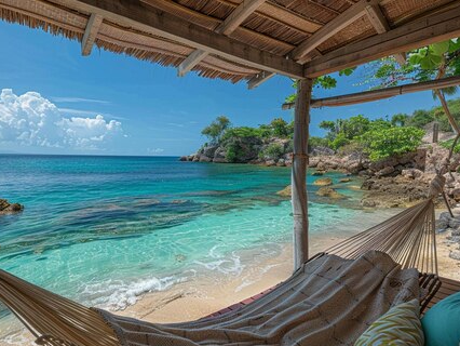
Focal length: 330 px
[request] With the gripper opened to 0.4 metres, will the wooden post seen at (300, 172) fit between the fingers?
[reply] yes
